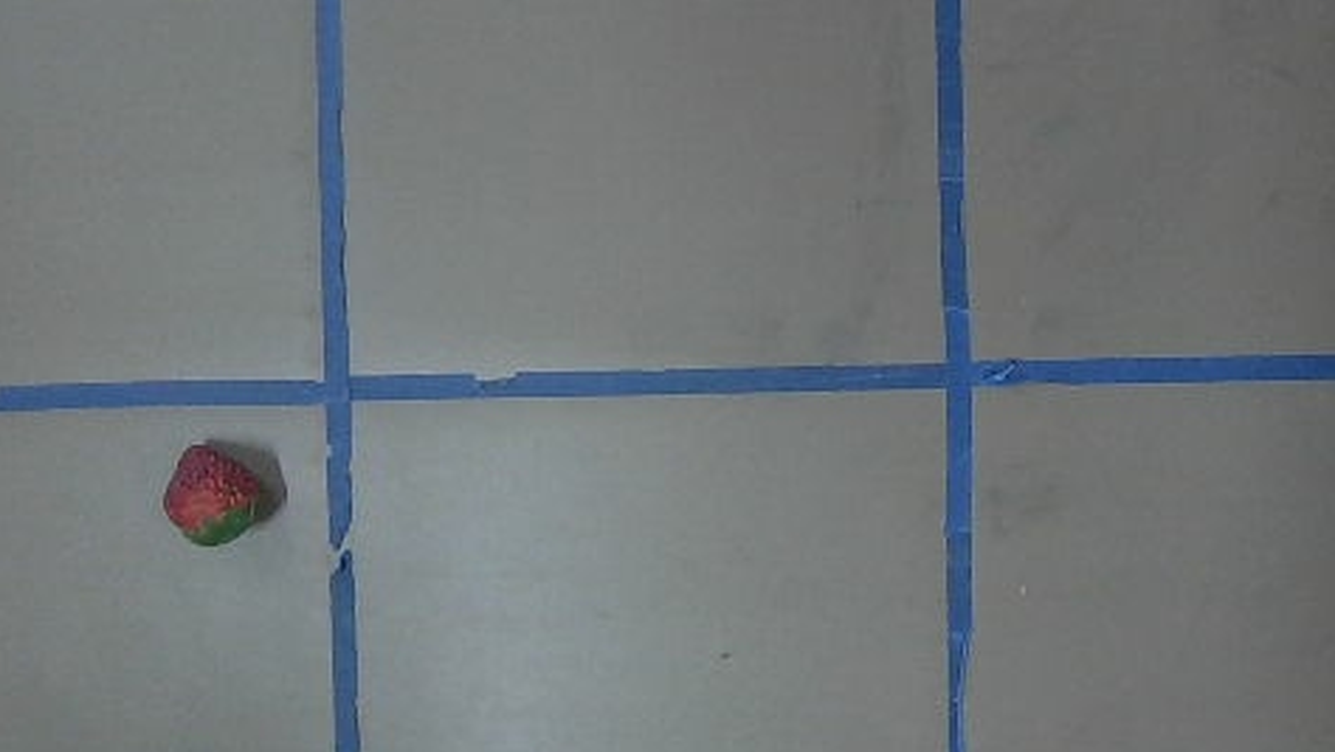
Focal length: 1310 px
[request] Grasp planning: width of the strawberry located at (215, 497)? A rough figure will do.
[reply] In reality, the strawberry located at (215, 497) is 3 centimeters wide.
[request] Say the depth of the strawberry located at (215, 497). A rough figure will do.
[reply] The strawberry located at (215, 497) sits 49 centimeters from the camera.
